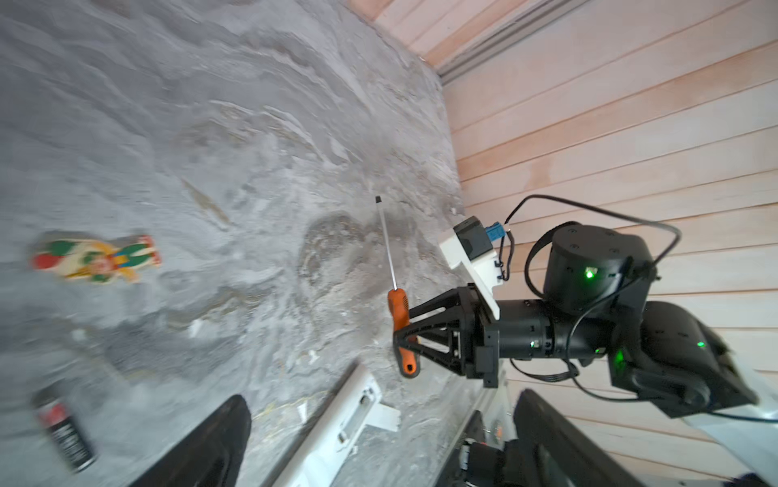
If the wrist camera were aimed at the battery at <69, 447>, which way should it pan to aim at the orange screwdriver at <406, 357>, left or right?
right
When painting this scene from back to front, would the battery at <69, 447> be painted after the orange screwdriver at <406, 357>?
yes
Suppose the orange screwdriver at <406, 357> got nudged directly away from the battery at <69, 447>. Would it move to the left or right in the image?
right
